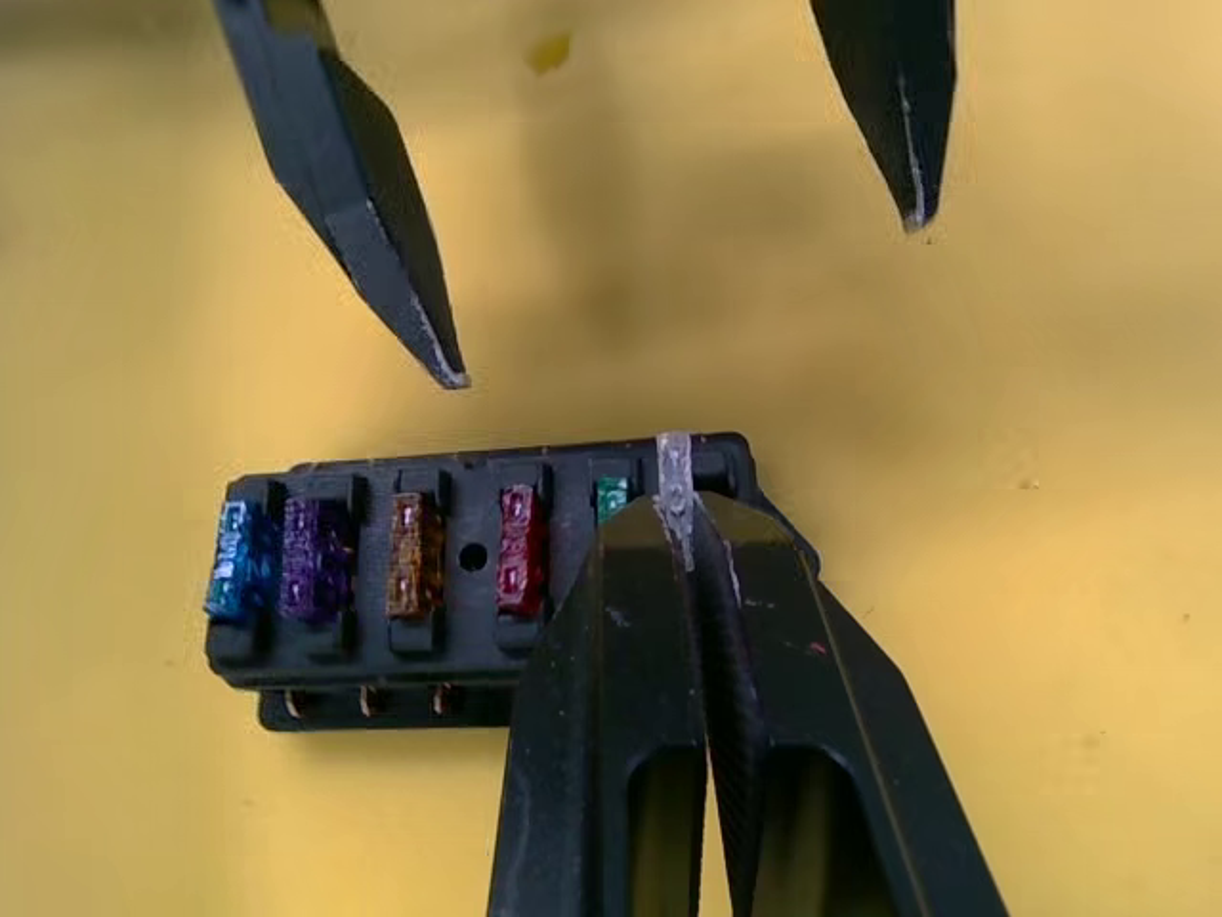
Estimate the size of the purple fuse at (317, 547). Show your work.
Actual span: about 2.1 cm
Edge pixels: (313, 623), (321, 501)
Span in pixels = sqrt((321 - 313)^2 + (623 - 501)^2) = 122 px
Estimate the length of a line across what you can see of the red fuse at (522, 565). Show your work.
Actual span: about 2.2 cm
Edge pixels: (522, 486), (522, 618)
Span in pixels = 618 - 486 = 132 px
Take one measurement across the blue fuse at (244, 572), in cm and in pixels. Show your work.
Actual span: about 2.0 cm
Edge pixels: (236, 621), (257, 504)
Span in pixels = sqrt((257 - 236)^2 + (621 - 504)^2) = 119 px
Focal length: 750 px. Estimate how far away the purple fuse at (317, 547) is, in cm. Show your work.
Depth = focal length * actual span / span in pixels = 750 * 2.1 / 122 = 12.9 cm
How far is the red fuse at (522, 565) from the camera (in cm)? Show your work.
Depth = focal length * actual span / span in pixels = 750 * 2.2 / 132 = 12.5 cm
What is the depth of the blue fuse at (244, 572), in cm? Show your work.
Depth = focal length * actual span / span in pixels = 750 * 2.0 / 119 = 12.6 cm
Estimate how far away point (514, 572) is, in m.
0.121
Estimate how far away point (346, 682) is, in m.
0.129
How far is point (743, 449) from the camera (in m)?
0.134
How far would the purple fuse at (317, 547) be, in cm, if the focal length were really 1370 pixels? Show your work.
Depth = focal length * actual span / span in pixels = 1370 * 2.1 / 122 = 23.6 cm
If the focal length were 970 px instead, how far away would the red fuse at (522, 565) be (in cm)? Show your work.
Depth = focal length * actual span / span in pixels = 970 * 2.2 / 132 = 16.2 cm
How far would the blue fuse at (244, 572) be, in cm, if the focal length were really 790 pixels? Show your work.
Depth = focal length * actual span / span in pixels = 790 * 2.0 / 119 = 13.3 cm
